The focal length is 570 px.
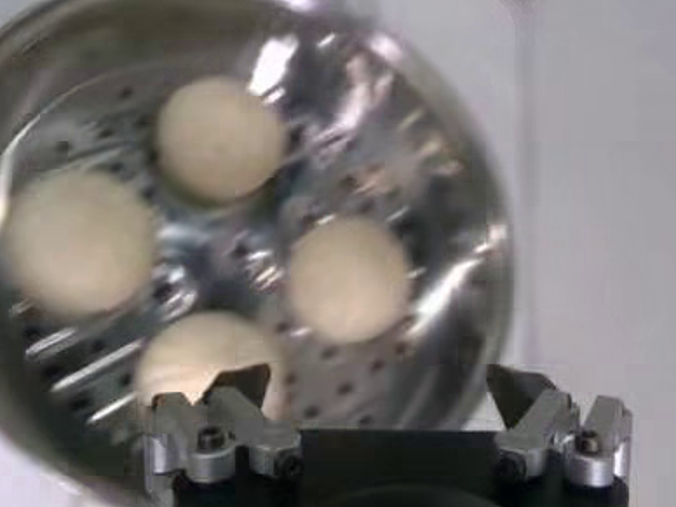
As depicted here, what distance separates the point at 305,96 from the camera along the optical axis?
40.8 cm

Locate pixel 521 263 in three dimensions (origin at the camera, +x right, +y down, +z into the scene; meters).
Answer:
(0.199, 0.011, 0.612)

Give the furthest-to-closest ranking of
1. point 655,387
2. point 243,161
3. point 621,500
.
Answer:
1. point 655,387
2. point 243,161
3. point 621,500

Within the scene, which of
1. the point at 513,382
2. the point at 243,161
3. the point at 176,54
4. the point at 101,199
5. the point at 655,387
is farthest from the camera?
the point at 655,387

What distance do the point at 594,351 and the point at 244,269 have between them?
0.418 m

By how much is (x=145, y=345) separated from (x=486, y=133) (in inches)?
19.33

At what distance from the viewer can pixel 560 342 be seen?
58.4 cm

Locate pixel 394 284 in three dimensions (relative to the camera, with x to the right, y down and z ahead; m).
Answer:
(0.033, 0.018, 0.331)

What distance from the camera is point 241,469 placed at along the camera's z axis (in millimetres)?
149

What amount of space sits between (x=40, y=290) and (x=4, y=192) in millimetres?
75

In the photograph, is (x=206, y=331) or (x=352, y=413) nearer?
(x=206, y=331)

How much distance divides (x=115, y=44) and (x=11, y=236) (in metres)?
0.141

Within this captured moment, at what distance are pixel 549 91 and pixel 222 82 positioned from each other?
48.4 cm

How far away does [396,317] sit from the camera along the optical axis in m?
0.340

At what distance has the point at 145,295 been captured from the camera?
1.074 ft

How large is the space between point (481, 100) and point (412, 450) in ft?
1.969

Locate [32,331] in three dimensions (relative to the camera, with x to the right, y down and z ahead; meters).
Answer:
(-0.159, 0.041, 0.301)

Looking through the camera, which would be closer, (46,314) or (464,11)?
(46,314)

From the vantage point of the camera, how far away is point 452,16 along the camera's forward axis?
720 mm

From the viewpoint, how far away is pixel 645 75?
2.326 ft

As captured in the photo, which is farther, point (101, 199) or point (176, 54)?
point (176, 54)

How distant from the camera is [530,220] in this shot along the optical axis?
0.641 metres

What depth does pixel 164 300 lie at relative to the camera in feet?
1.081
